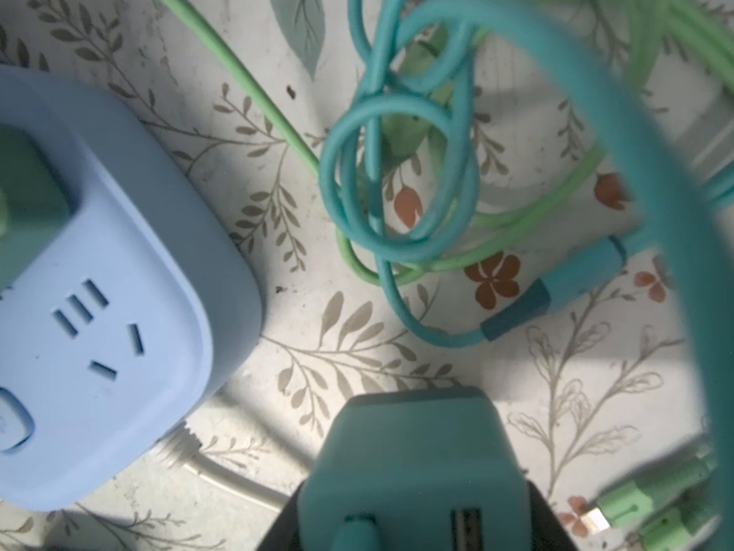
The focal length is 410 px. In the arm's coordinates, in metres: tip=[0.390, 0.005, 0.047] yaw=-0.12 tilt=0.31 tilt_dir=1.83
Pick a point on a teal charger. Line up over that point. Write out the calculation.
Teal charger: at (414, 530)
Where the gripper would land: (415, 502)
Error right in the image ≈ 0.002 m
Error up in the image ≈ 0.013 m, ignoring height (the point only appears below the landing spot because of the viewpoint)
Image right, in the arm's axes = (cos(yaw), sin(yaw)) = (cos(-0.12), sin(-0.12)) = (0.993, -0.120)
Image up, in the arm's axes = (-sin(yaw), cos(yaw)) = (0.120, 0.993)
Move = error right * image right + error up * image up = 0.002 * (0.993, -0.120) + 0.013 * (0.120, 0.993) = (0.004, 0.013) m
New position = tip + move = (0.390, 0.005) + (0.004, 0.013) = (0.394, 0.018) m
Length of the move = sqrt(0.004^2 + 0.013^2) = 0.014 m
Lined up already (within 0.02 m)? 0.014 < 0.02, so yes
